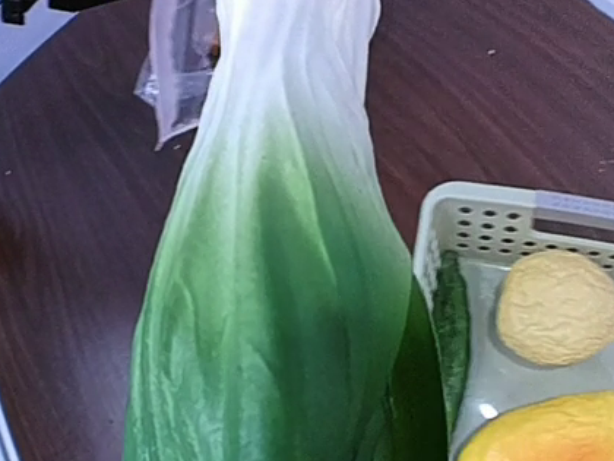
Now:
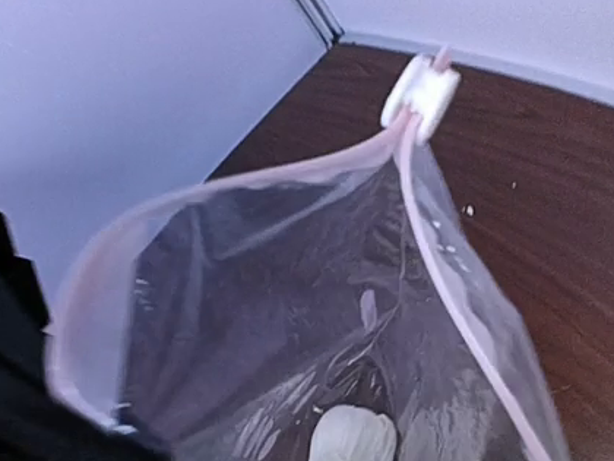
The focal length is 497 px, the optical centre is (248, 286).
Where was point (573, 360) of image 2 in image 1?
[423, 128]
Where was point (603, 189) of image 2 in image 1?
[488, 15]
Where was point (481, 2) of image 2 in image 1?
out of view
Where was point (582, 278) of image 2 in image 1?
[448, 71]
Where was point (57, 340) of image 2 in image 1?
moved
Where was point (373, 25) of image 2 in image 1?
out of view
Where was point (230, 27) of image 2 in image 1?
out of view
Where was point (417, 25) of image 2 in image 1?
out of view
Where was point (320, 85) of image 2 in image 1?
out of view
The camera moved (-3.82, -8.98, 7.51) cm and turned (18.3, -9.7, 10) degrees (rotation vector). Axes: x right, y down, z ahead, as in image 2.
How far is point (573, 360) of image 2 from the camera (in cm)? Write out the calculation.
In image 1: (423, 128)
Lens distortion: too large to triangulate
Estimated depth ≈ 29.5 cm
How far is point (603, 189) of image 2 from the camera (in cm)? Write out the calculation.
In image 1: (488, 15)
Lens distortion: too large to triangulate
Estimated depth ≈ 33.5 cm
